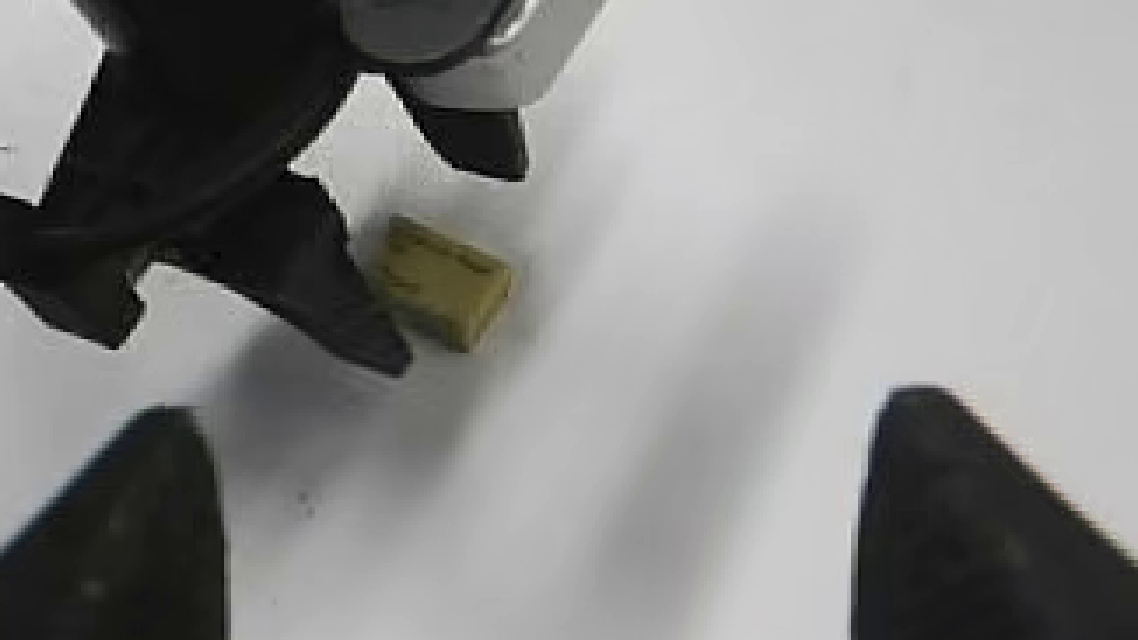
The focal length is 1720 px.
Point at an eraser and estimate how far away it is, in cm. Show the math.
Pixel: (449, 281)
Opposite edges: (413, 336), (454, 240)
Size in pixels = sqrt((454 - 413)^2 + (336 - 240)^2) = 104 px
Real size: about 2.4 cm
Distance = focal length * real size / size in pixels = 1720 * 2.4 / 104 = 39.7 cm
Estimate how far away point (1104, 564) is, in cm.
9.5
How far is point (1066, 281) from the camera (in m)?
0.402
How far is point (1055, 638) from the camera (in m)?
0.087
